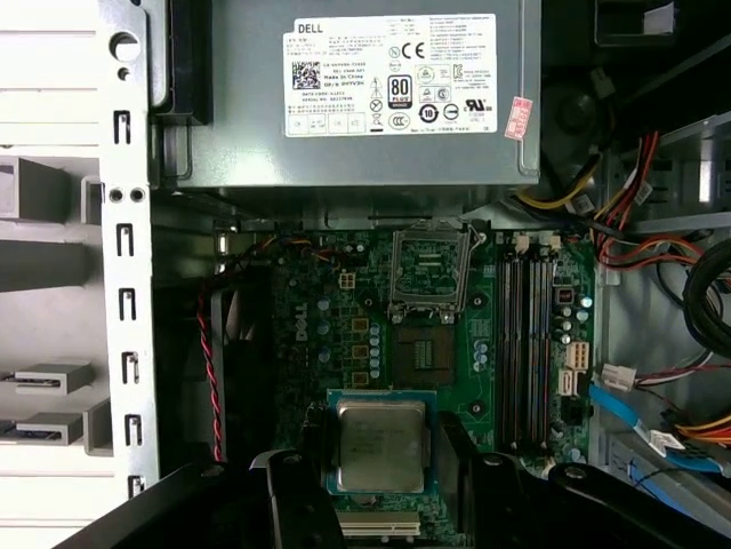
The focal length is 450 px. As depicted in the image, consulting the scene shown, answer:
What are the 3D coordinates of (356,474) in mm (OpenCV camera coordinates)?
(-2, 66, 157)

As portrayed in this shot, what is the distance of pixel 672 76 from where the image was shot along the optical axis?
0.254 m

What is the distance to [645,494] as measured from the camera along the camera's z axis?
9.5cm

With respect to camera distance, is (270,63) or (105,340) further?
(105,340)

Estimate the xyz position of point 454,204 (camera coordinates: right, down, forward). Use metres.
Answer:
(0.047, -0.041, 0.233)

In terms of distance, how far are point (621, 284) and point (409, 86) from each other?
0.805ft

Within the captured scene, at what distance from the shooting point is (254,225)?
12.42 inches

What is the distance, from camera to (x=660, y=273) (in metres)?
0.324

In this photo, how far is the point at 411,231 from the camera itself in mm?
307

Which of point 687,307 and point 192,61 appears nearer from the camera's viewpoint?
point 192,61

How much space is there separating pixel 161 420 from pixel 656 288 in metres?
0.333

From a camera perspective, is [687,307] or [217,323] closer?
[217,323]

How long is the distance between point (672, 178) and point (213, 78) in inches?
12.01

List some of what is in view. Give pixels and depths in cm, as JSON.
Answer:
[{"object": "cpu", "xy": [380, 443], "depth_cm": 15.6}, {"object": "grey power supply", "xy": [354, 90], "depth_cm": 16.4}, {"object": "open socket", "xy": [428, 349], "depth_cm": 31.1}]

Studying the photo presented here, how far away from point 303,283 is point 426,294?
0.084 metres

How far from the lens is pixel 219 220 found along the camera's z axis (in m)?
0.275

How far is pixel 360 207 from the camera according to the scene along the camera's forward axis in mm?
254

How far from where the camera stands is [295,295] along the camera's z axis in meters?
0.311
